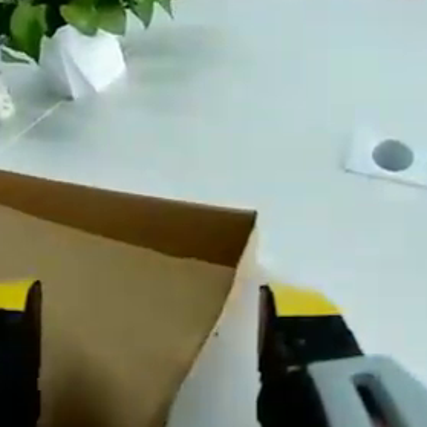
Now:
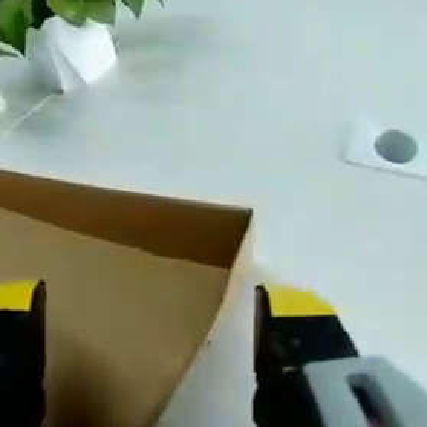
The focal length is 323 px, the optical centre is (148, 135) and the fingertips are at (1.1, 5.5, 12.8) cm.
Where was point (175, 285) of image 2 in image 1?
[183, 284]
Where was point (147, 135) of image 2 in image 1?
[159, 140]
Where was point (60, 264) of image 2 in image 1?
[71, 263]
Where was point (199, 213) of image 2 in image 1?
[204, 215]
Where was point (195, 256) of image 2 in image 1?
[203, 256]
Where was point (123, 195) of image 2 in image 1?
[131, 198]
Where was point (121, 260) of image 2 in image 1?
[132, 260]
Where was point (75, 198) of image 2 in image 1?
[86, 200]
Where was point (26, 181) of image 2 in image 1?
[39, 184]
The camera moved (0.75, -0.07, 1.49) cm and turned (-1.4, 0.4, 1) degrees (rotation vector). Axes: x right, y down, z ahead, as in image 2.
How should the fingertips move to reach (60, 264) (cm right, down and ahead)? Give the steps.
In image 1: (71, 263)
Lens distortion: too large to triangulate
Depth by eye ≈ 20.9 cm
Right of the camera ≈ -6.2 cm
Down from the camera ≈ 9.0 cm
Offset = (right, down, depth) - fingertips = (-6.2, 9.0, 20.9) - (1.1, 5.5, 12.8) = (-7.3, 3.5, 8.1) cm
Would the fingertips close on that exact spot? no
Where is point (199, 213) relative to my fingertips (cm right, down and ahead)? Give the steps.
In image 1: (204, 215)
Lens distortion: small
Without the rotation = (204, 215) rotated by (1.4, -0.4, -1) degrees = (203, 206)
Parallax in y = 206 - 213 = -7 px, too small to triangulate
Depth by eye ≈ 18.4 cm
Right of the camera = (x - centre x) · depth / focal length = (199 - 148) · 18.4 / 323 = 2.9 cm
Down from the camera = (y - centre y) · depth / focal length = (213 - 135) · 18.4 / 323 = 4.4 cm
Offset = (right, down, depth) - fingertips = (2.9, 4.4, 18.4) - (1.1, 5.5, 12.8) = (1.8, -1.1, 5.6) cm
Would the fingertips close on that exact spot? no
